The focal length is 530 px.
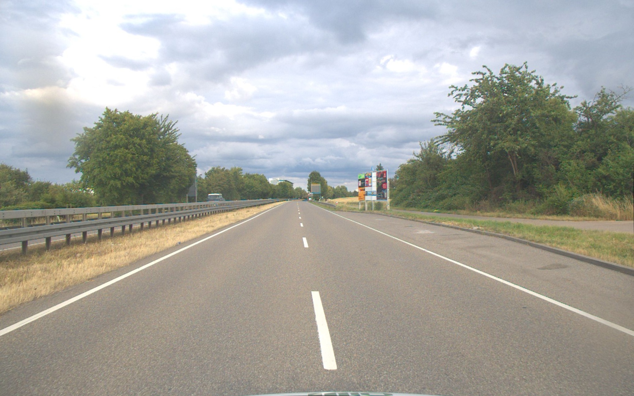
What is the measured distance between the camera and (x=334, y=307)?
24.1 ft

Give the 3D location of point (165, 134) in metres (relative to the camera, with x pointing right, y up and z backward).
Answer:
(-19.98, 7.31, -67.98)

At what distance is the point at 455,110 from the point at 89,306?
111ft

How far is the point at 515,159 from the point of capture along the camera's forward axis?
36.6 m

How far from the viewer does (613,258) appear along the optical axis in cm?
1185

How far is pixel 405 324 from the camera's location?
21.1 feet

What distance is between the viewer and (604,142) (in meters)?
29.7

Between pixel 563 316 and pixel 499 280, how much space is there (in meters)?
2.92

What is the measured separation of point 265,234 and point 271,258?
8481 millimetres

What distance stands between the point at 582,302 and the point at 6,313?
7.93 m

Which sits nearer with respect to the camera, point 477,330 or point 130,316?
point 477,330

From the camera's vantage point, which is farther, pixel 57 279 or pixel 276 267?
pixel 276 267

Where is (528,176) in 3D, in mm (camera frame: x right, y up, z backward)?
(13937, 1177, -35958)

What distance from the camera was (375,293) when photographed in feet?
28.0

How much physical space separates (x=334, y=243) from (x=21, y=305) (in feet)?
38.4

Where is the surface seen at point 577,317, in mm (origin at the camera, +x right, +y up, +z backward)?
(3223, -1482, -6729)

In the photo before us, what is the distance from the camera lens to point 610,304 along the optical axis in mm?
7661

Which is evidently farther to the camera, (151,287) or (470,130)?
(470,130)

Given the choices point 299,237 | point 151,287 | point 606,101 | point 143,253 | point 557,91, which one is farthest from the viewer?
point 557,91

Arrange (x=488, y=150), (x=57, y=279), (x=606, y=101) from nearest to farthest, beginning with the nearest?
(x=57, y=279) → (x=606, y=101) → (x=488, y=150)

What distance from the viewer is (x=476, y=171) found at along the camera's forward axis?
4527cm

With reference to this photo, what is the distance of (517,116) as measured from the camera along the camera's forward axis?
3517 cm

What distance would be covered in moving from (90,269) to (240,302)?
176 inches
